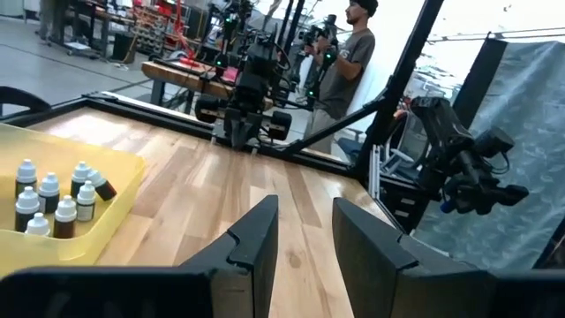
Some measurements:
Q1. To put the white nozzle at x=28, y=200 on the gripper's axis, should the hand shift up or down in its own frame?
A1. down

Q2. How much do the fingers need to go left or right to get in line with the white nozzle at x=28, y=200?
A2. 25.6 cm to the left

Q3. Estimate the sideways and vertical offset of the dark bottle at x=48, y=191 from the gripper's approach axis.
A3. 26.7 cm to the left, then 8.0 cm down

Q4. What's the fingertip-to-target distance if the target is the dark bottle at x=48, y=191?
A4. 33.2 cm

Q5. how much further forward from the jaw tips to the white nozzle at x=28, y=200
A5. 14.4 cm

